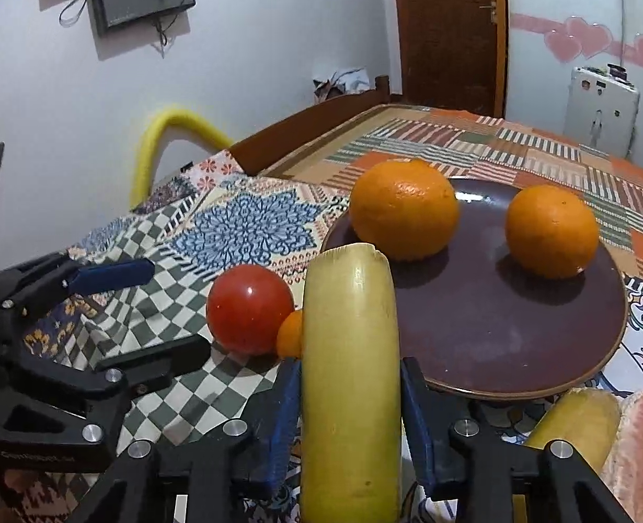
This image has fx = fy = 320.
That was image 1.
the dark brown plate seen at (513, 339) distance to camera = 0.141 m
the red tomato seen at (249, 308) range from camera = 0.151 m
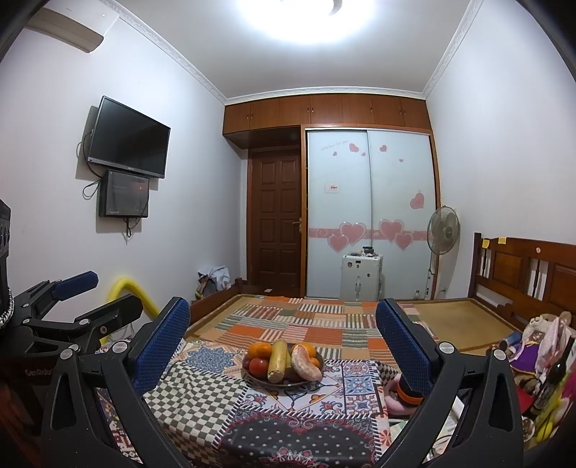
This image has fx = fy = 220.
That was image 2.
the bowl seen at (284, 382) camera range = 0.413 m
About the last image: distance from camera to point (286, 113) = 2.343 m
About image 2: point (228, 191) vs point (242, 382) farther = Point (228, 191)
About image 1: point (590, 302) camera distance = 0.141 m
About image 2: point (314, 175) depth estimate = 2.369 m
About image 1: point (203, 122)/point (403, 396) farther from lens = Point (203, 122)
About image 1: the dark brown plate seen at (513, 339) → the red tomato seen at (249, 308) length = 0.134 m
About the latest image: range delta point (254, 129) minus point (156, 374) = 2.379 m
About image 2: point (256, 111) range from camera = 2.429 m
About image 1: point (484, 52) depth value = 1.844 m
